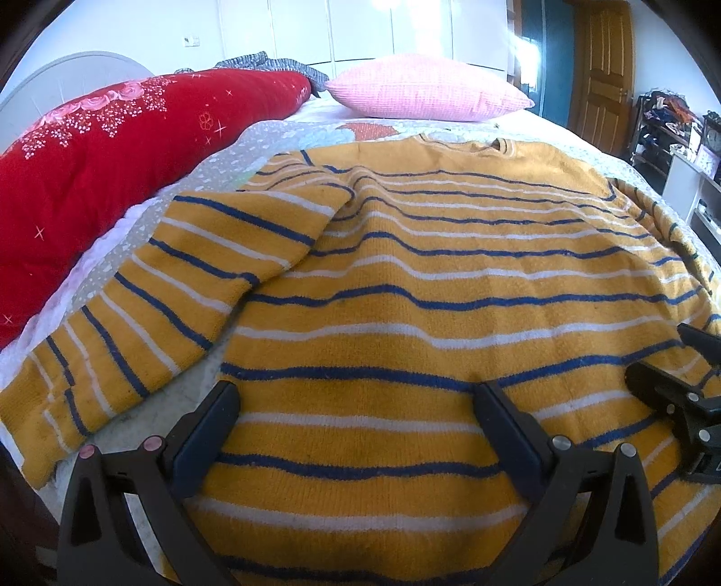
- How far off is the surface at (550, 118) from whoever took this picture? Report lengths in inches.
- 79.9 in
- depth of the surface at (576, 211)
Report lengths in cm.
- 18.7 cm
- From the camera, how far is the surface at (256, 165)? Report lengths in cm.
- 31.0 cm
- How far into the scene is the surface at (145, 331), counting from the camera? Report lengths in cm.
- 12.0 cm
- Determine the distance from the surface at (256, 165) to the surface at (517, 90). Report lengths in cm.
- 51.9 cm
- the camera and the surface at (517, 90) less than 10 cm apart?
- no
